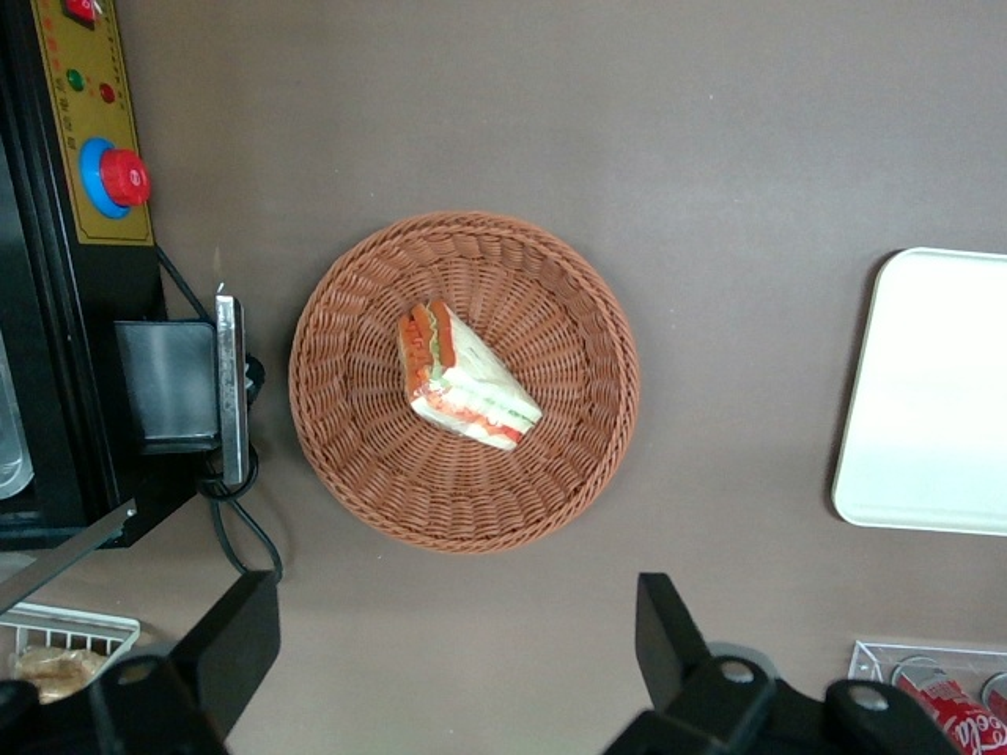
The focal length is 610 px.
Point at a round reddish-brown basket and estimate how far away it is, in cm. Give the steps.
Location: (582, 456)
Edge pixels: (288, 383), (638, 383)
Size in pixels = 638 − 288 = 350 px
Physical size ≈ 29.4 cm
Distance = focal length × physical size ÷ size in pixels = 610 × 29.4 ÷ 350 = 51.2 cm
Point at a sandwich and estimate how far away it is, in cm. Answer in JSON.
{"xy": [468, 383], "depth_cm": 43.9}
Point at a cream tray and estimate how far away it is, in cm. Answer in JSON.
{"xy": [936, 395], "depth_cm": 57.2}
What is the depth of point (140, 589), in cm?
60.8
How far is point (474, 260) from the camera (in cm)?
52.8
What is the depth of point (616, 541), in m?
0.60
